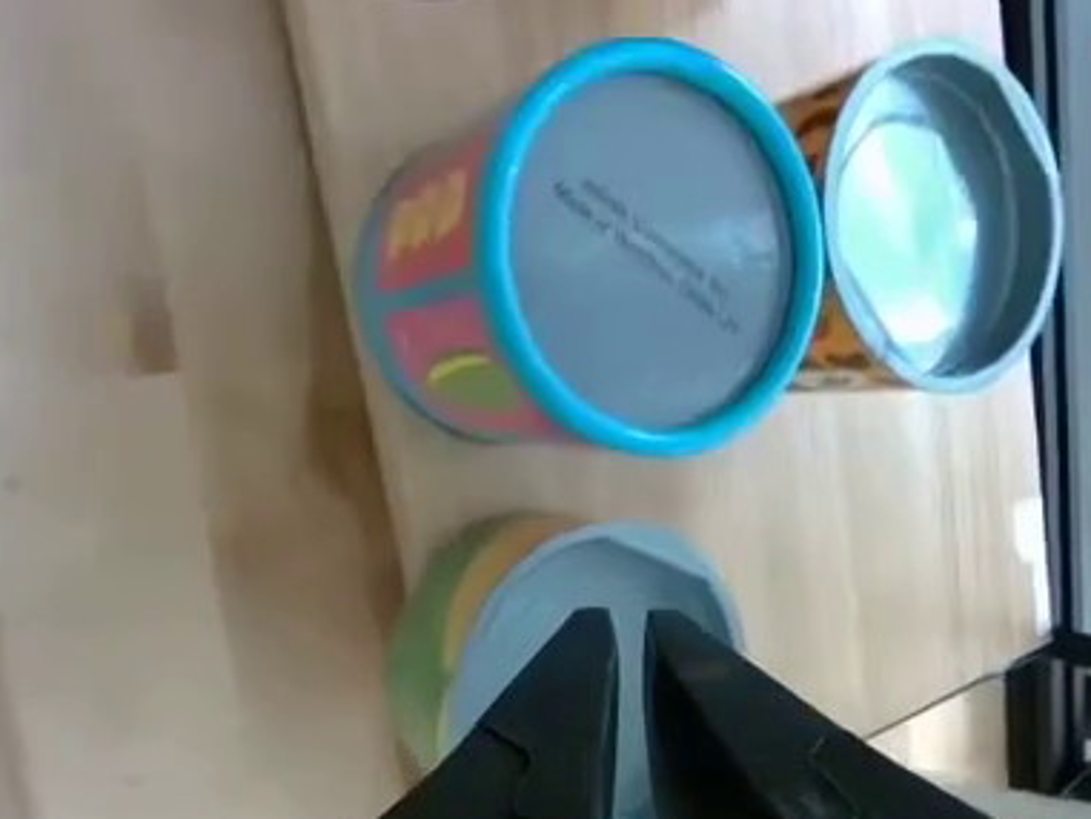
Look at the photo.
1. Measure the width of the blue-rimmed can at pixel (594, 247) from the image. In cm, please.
about 5.8 cm
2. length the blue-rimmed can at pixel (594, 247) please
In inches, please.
about 3.3 in
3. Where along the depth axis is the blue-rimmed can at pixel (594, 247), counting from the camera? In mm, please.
about 144 mm
